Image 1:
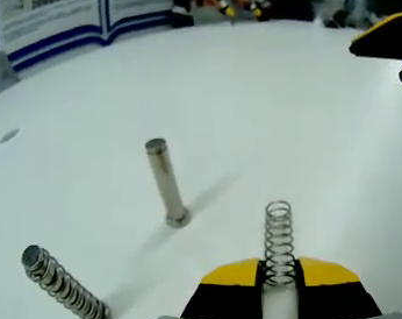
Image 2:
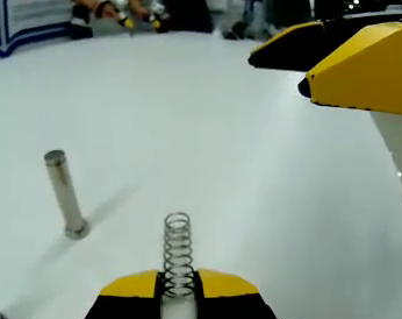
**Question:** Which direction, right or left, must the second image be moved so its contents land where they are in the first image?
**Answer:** right

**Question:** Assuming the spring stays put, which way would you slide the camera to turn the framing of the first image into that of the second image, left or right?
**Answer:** right

